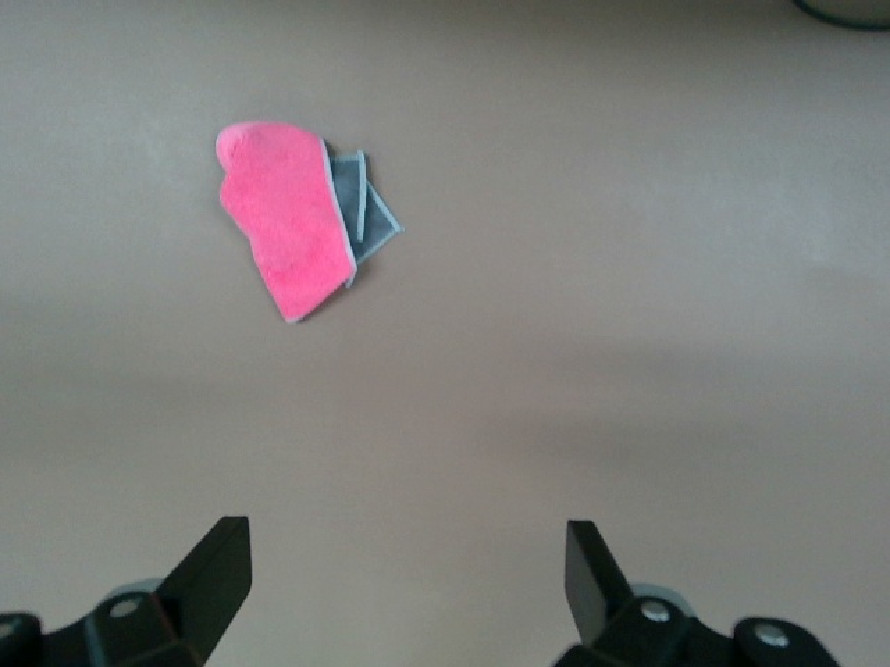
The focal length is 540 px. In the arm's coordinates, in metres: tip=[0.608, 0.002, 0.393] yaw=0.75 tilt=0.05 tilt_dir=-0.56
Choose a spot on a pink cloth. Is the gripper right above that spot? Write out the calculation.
Pink cloth: at (276, 191)
Spot straight below the gripper: (429, 332)
Gap right in the image ~ -0.138 m
Gap up in the image ~ 0.139 m
Image right, in the arm's axes = (cos(yaw), sin(yaw)) = (cos(0.75), sin(0.75)) = (0.732, 0.682)
Image up, in the arm's axes = (-sin(yaw), cos(yaw)) = (-0.682, 0.732)
Move = gap right * image right + gap up * image up = -0.138 * (0.732, 0.682) + 0.139 * (-0.682, 0.732) = (-0.196, 0.008) m
Goal = tip + move = (0.608, 0.002) + (-0.196, 0.008) = (0.412, 0.010) m
Length of the move = sqrt((-0.196)**2 + 0.008**2) = 0.196 m
Lined up (within 0.02 m)? 0.196 >= 0.02, so no
